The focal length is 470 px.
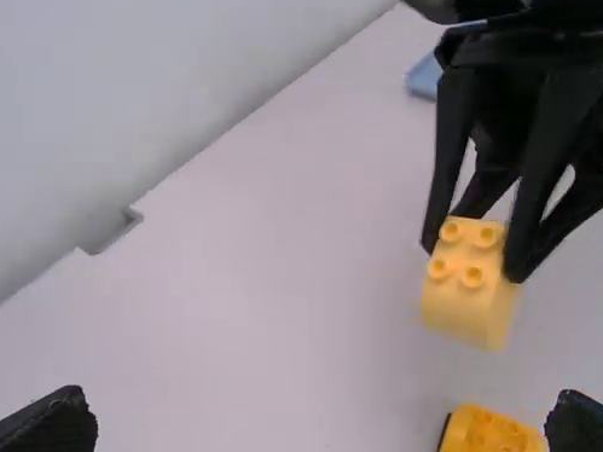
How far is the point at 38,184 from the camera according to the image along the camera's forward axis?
0.455m

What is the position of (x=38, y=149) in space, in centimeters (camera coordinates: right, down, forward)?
(-24.3, -7.1, 44.4)

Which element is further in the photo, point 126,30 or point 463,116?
point 126,30

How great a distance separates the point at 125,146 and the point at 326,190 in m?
0.221

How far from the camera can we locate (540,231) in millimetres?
175

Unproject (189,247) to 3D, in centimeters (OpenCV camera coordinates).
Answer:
(-10.8, 2.1, 45.6)

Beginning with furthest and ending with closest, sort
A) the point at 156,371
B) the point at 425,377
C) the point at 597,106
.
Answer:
the point at 156,371, the point at 425,377, the point at 597,106

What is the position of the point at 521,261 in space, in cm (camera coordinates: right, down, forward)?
(7.9, 1.3, 16.6)

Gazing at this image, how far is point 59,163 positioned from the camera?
1.523 ft

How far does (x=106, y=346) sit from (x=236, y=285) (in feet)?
0.383

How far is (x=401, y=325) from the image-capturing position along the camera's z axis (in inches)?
14.31

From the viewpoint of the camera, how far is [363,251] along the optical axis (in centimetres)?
42.1

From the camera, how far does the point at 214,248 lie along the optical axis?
45.0cm

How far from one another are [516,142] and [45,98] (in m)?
0.402

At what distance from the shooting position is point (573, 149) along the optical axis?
0.523 ft

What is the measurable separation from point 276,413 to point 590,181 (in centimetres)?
24.7

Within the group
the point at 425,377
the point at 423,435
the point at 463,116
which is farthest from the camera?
the point at 425,377

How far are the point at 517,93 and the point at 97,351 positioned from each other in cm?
35.9

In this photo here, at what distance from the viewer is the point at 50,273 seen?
1.509ft

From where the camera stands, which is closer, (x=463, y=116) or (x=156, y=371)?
(x=463, y=116)

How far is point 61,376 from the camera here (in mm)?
376

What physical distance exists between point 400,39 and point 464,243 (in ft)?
1.904

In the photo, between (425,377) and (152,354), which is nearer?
(425,377)
